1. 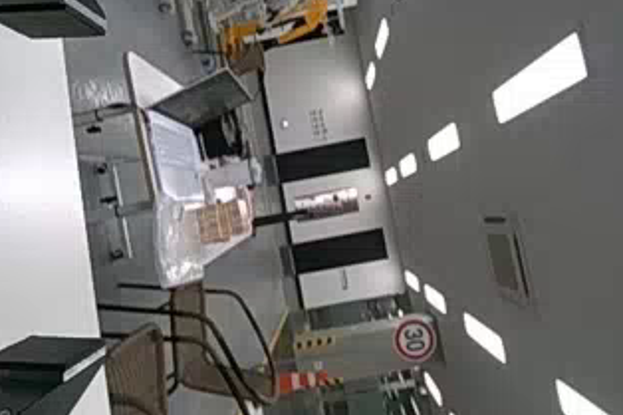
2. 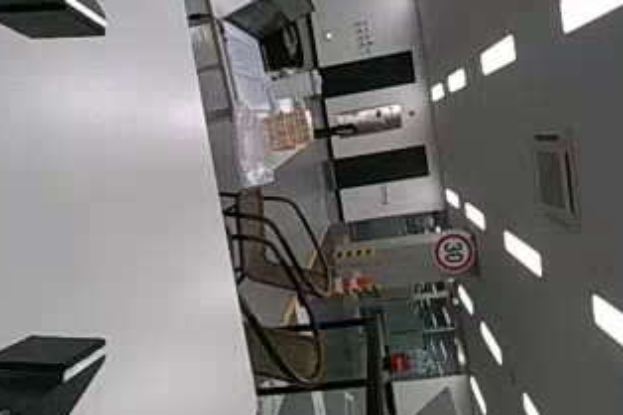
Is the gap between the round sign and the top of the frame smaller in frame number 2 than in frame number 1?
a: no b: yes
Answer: b
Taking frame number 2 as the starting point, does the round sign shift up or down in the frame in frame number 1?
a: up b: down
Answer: b
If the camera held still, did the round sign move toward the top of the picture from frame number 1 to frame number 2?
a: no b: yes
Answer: b
